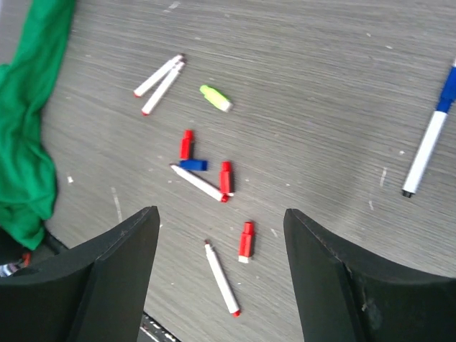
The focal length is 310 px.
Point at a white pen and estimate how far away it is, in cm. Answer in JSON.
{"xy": [211, 255], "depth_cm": 34.3}
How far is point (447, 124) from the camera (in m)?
0.244
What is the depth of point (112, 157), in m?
0.429
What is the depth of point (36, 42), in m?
0.462
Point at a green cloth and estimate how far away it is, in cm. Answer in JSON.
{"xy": [10, 180], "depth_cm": 47.8}
